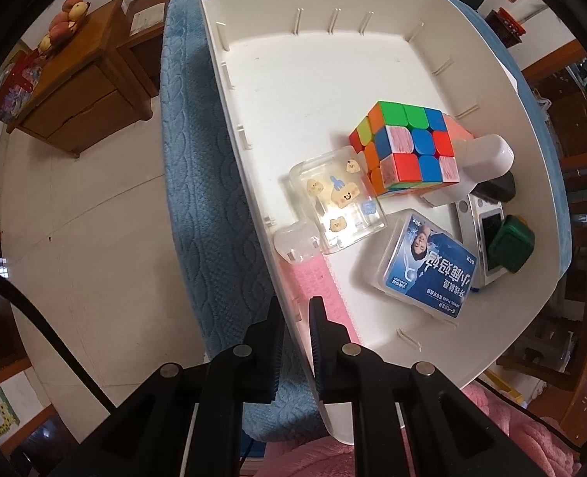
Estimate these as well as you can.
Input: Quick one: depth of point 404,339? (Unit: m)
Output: about 0.204m
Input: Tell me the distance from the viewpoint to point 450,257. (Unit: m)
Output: about 0.186m
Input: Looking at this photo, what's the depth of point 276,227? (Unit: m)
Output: about 0.205m
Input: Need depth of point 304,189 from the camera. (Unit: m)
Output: about 0.182m
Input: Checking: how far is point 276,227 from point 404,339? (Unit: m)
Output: about 0.165m
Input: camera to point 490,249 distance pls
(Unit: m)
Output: about 0.202m
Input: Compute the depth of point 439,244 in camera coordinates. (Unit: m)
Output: about 0.186m
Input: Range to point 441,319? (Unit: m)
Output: about 0.204m
